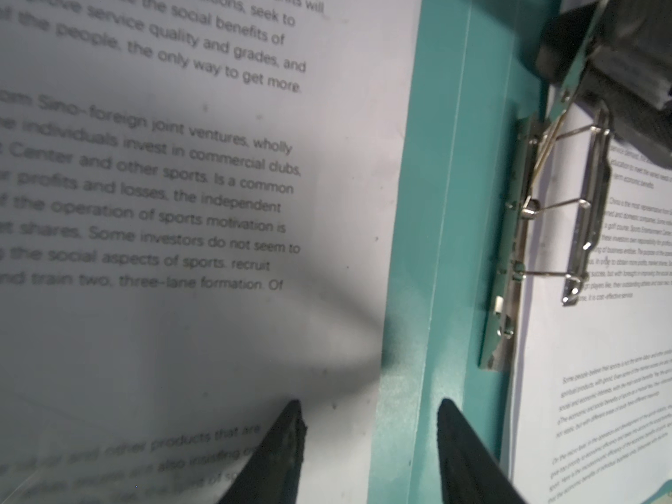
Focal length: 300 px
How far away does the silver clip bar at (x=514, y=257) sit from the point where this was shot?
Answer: 118 millimetres
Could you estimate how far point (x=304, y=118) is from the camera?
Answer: 95 millimetres
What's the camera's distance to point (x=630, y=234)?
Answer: 151 millimetres
